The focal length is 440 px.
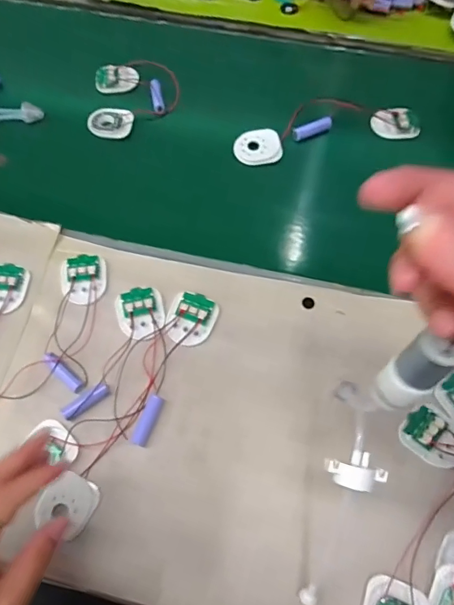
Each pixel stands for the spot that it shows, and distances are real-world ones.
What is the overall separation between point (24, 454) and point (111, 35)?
629 millimetres

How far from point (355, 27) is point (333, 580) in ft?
2.417

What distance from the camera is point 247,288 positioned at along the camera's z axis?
19.10 inches

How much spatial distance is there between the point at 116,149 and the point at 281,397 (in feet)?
1.312

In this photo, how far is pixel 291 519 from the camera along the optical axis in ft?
1.242

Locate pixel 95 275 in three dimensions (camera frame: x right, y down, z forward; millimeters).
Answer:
(-145, -27, 466)

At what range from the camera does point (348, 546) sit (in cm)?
37.1

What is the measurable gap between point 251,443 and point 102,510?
14.9cm

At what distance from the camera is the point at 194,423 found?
407mm

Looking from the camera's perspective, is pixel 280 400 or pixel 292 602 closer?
pixel 292 602

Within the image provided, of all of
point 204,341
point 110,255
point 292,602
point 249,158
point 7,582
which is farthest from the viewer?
point 249,158

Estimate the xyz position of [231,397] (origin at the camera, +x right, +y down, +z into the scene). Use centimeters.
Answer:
(0.2, 9.5, 42.0)

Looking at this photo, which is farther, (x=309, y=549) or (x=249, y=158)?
(x=249, y=158)

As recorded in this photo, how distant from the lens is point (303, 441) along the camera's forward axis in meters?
0.407

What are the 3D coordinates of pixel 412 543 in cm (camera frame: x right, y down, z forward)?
(15.4, 20.6, 37.1)

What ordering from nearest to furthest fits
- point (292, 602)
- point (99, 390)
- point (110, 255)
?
point (292, 602) → point (99, 390) → point (110, 255)

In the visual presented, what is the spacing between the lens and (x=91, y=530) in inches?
14.01

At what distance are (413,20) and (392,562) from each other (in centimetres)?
73.6

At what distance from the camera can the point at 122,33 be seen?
0.678 meters

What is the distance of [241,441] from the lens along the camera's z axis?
1.311 feet

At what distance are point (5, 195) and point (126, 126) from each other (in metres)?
0.189

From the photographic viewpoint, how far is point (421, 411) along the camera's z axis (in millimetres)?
430

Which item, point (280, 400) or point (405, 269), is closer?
point (405, 269)
